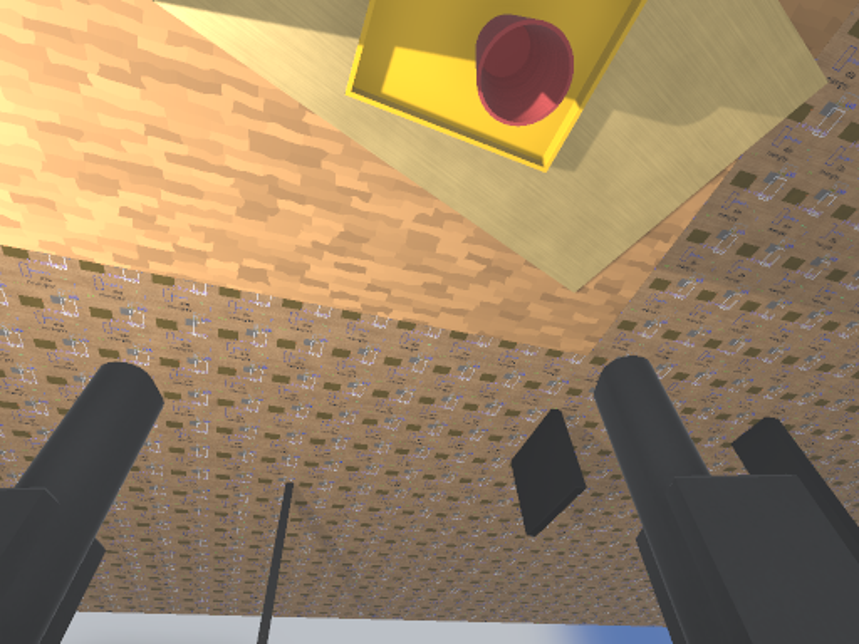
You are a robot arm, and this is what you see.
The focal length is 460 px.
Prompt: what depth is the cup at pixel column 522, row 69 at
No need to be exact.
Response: I'd estimate 410 mm.

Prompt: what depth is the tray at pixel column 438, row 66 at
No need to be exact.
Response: I'd estimate 412 mm.

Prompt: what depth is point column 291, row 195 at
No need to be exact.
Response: I'd estimate 492 mm.

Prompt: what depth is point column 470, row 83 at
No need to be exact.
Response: I'd estimate 423 mm.

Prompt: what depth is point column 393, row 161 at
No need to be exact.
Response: I'd estimate 472 mm.

